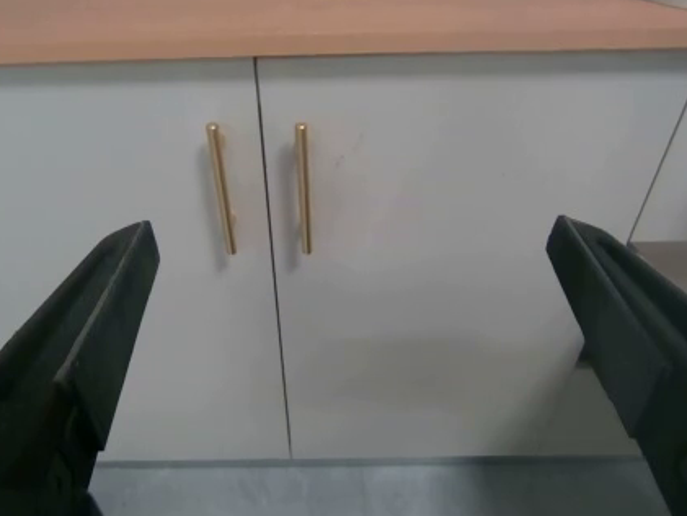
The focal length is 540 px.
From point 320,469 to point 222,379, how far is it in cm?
33.0

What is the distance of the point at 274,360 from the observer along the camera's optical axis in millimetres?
688

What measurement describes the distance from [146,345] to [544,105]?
1.710ft

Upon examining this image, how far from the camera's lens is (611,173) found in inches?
21.35

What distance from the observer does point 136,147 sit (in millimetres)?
485

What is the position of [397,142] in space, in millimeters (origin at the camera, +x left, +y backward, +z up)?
(-49, -502, 107)

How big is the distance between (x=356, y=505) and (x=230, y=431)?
261mm

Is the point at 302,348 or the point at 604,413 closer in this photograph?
the point at 302,348

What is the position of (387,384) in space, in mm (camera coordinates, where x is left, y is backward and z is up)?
(-59, -736, -174)

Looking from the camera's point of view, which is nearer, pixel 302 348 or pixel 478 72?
pixel 478 72

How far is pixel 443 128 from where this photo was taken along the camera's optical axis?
496 mm

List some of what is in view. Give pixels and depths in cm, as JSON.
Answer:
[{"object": "cupboard doors", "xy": [482, 320], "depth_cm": 66.7}]

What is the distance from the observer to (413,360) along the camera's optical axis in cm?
70.6

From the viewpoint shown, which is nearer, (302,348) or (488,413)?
(302,348)

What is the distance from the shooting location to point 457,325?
2.200 feet

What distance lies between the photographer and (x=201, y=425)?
30.34 inches

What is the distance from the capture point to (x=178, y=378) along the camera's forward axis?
69.7 centimetres

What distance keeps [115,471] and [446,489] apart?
0.574 meters
